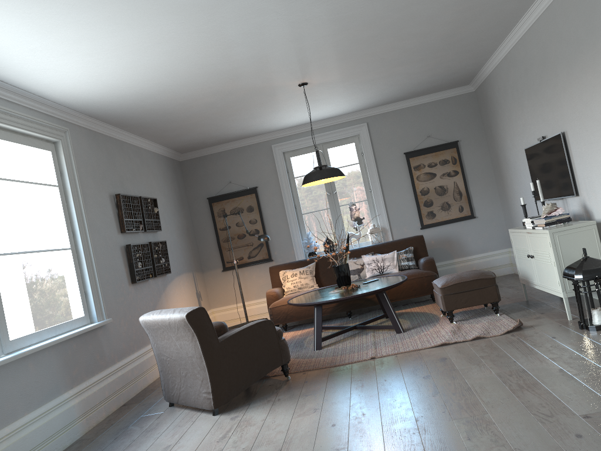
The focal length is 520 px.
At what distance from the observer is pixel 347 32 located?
4.40m

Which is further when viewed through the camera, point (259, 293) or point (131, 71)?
point (259, 293)

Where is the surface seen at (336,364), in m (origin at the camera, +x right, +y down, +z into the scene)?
(0.31, 1.21, 4.41)

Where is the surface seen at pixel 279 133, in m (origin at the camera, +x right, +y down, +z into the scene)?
(-0.31, -1.32, 7.72)

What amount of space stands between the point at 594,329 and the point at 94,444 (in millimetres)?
3722

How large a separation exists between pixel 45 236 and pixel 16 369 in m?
21.5

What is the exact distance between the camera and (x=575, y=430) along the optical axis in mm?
2390

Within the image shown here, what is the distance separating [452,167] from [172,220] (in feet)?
13.1

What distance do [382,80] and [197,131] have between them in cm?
241

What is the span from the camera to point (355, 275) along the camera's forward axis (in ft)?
22.2

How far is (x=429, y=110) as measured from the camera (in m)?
7.52

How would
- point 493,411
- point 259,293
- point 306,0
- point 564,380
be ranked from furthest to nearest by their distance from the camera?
1. point 259,293
2. point 306,0
3. point 564,380
4. point 493,411

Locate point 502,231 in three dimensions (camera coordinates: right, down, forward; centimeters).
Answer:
(287, 13, 740)

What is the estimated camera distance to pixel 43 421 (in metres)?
3.61

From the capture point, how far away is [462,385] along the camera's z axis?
10.8 ft

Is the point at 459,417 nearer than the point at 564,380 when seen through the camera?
Yes

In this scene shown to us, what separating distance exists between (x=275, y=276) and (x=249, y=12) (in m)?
4.14

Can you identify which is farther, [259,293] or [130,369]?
[259,293]

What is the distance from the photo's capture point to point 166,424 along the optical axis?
3805mm

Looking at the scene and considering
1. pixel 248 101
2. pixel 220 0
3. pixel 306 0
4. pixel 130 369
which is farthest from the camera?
pixel 248 101

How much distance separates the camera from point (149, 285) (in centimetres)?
588

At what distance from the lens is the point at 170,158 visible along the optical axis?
753 centimetres

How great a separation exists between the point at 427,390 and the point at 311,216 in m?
4.61
